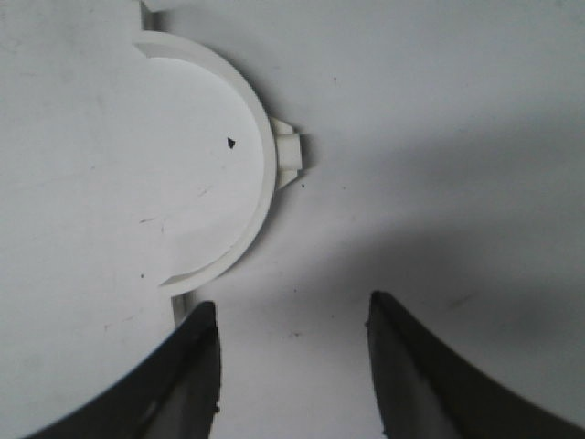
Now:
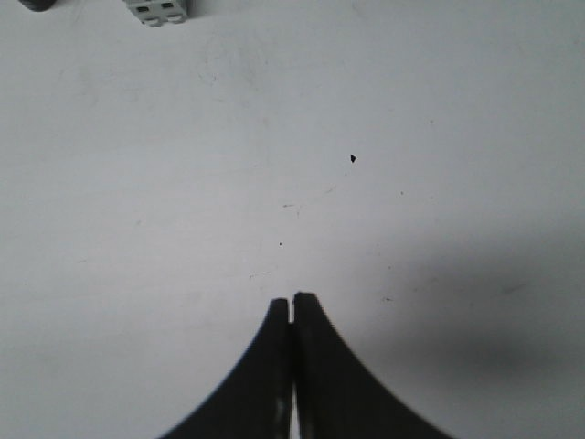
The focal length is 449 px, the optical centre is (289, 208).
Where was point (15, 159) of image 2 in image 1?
out of view
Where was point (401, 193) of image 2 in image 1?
[303, 186]
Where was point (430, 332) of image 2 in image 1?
[357, 371]
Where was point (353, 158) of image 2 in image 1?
[231, 143]
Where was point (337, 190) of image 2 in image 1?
[214, 191]
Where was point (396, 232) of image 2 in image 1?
[300, 241]
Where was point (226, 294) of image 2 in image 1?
[73, 354]
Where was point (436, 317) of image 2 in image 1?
[363, 351]
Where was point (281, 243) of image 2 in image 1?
[142, 275]
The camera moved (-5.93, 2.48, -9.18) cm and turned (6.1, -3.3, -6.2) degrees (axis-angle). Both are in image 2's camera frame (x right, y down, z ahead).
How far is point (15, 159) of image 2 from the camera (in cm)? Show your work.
In image 1: out of view, so can't triangulate
Depth by eye ~ 33.9 cm
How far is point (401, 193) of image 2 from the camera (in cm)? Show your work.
In image 1: (303, 186)
Lens distortion: small
With the camera's turn undone = (303, 186) rotated by (-6.1, 3.3, 6.2) degrees = (329, 237)
Disparity in x = 329 - 401 = -72 px
Pixels from centre = 329 - 289 = 40 px
Depth = (focal length * move right - pixels from centre * move ahead) / disparity = (449 * (-5.93) - 40 * (-9.18)) / (-72) = (-2662.57 - (-367.2)) / (-72) = -2295.37 / (-72) = 31.9 cm
